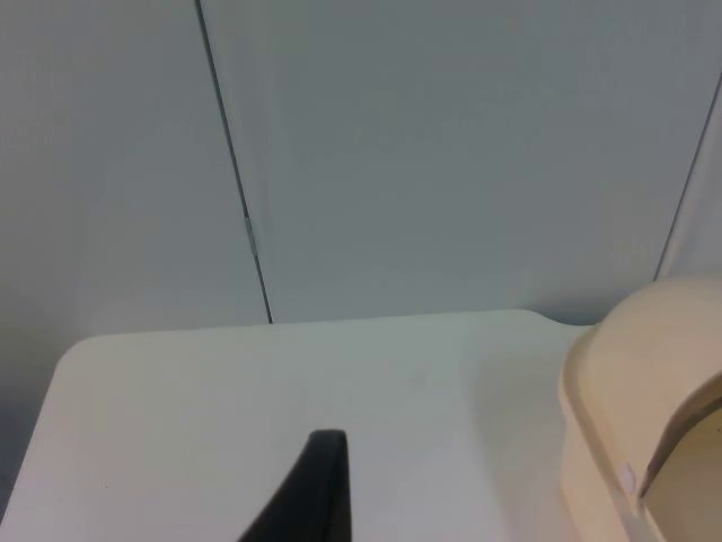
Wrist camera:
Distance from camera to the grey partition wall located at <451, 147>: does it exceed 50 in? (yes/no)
no
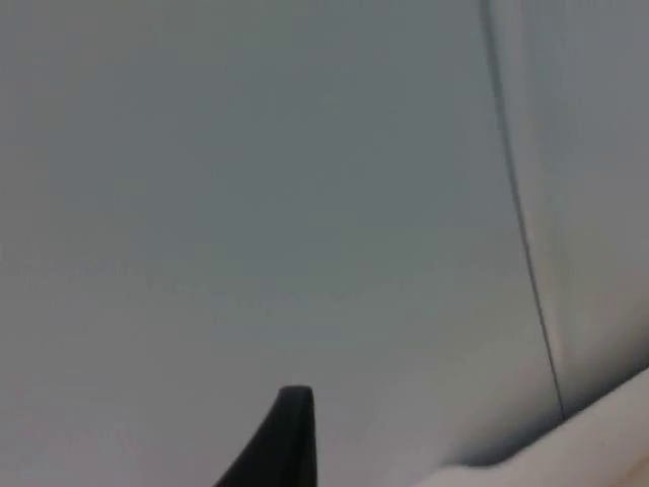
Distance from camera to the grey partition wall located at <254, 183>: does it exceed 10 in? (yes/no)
yes
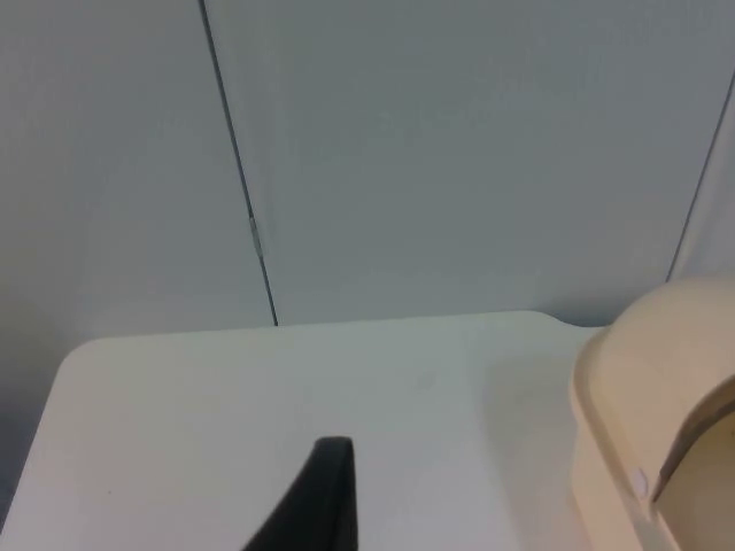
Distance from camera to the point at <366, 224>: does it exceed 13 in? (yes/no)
yes
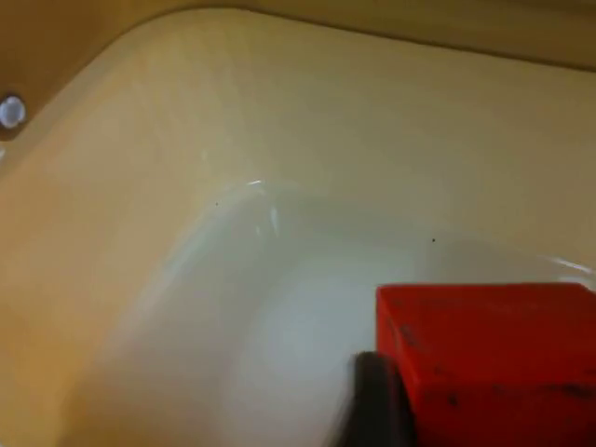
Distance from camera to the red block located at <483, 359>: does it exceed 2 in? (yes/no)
yes
